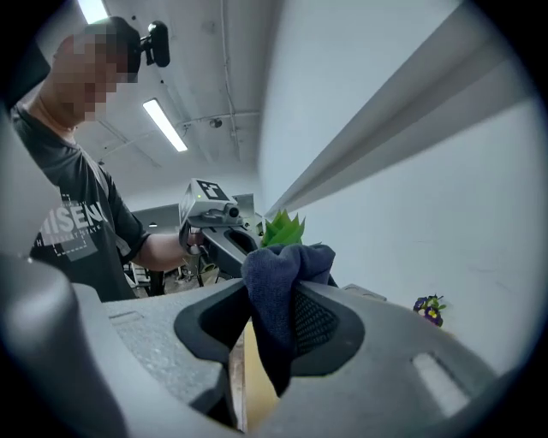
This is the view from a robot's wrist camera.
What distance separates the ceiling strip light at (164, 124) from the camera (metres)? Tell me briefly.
The range from the camera to the ceiling strip light at (164, 124) is 1.30 metres.
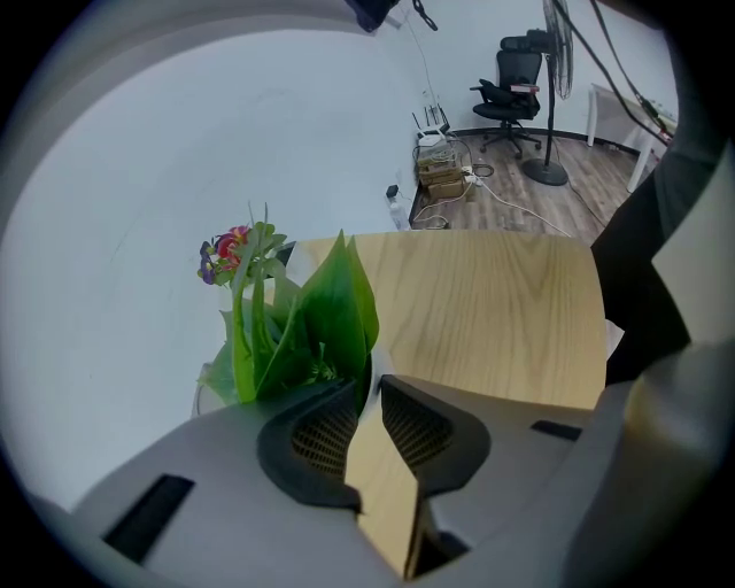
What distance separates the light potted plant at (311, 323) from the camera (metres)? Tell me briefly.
The range from the camera to the light potted plant at (311, 323) is 0.11 metres.
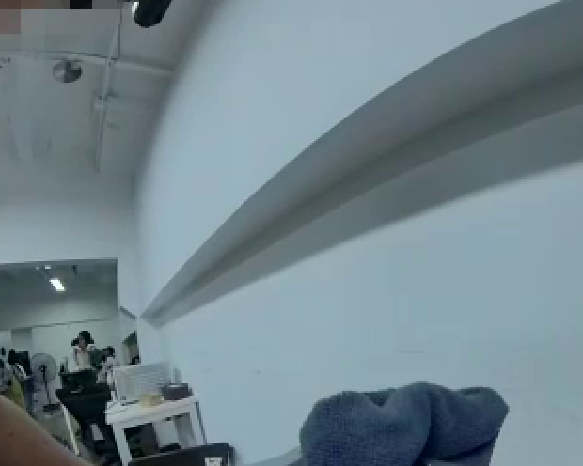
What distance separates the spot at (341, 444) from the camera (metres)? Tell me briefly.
The range from the camera to the spot at (341, 444) is 0.06 metres.
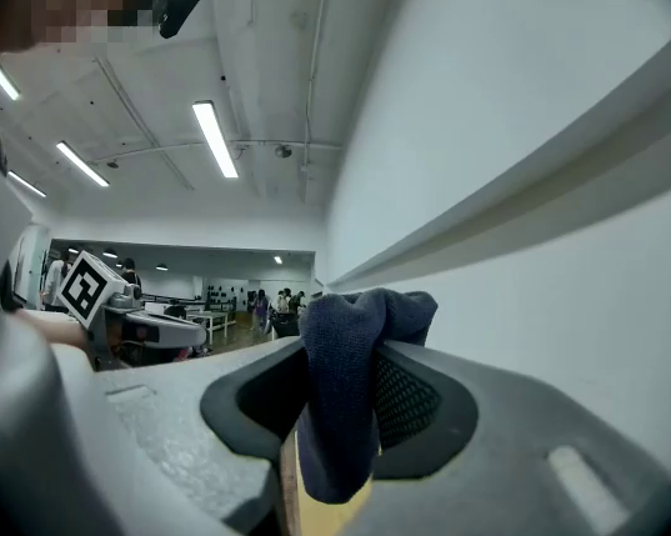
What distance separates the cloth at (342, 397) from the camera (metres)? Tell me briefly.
The range from the camera to the cloth at (342, 397) is 0.09 metres.
